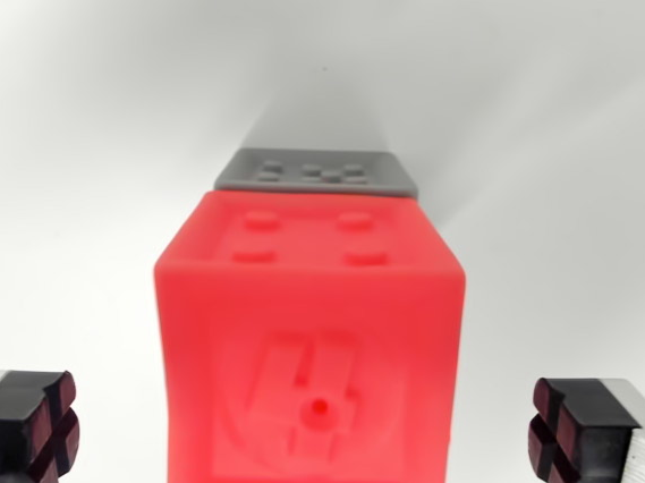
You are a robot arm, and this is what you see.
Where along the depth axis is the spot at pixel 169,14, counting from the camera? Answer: 7.1 in
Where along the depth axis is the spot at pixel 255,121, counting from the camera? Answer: 7.6 in
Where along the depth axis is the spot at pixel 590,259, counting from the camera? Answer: 8.2 in
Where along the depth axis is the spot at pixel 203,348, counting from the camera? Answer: 4.1 in
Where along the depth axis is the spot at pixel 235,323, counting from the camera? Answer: 4.0 in
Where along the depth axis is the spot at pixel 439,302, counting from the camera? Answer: 3.9 in
